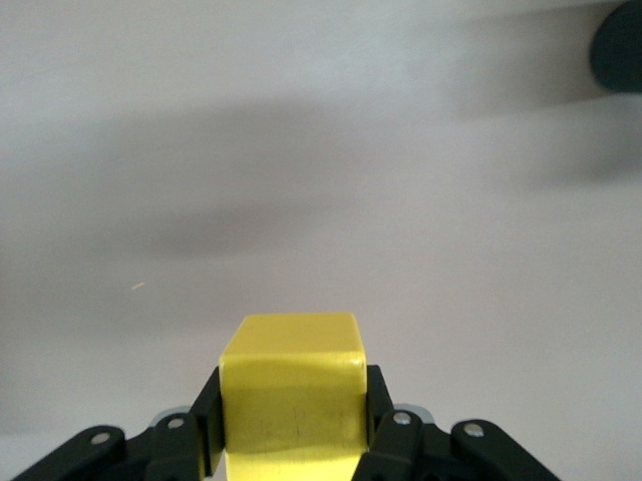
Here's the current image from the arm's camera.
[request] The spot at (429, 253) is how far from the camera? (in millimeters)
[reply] The spot at (429, 253) sits about 509 mm away.
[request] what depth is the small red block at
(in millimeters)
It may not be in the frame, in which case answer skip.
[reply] skip
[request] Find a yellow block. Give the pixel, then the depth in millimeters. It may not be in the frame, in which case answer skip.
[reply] (292, 386), 140 mm
